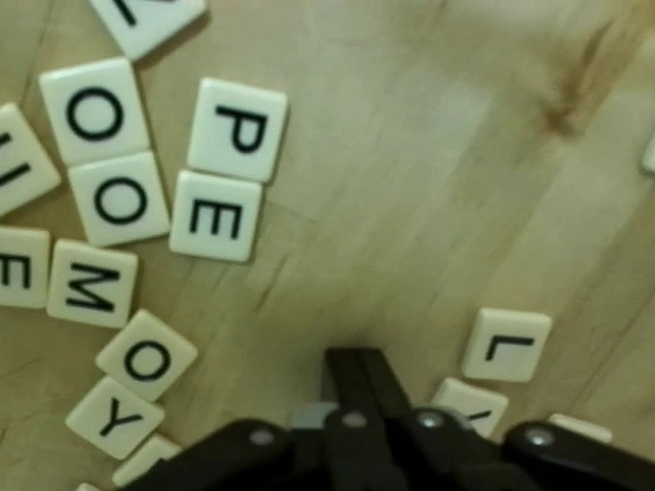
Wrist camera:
Edge to edge, how wide is the square white letter tile near column 112, row 416? Answer in metres.
=> 0.019
Camera distance of the square white letter tile near column 112, row 416? Answer in metres.
=> 0.169
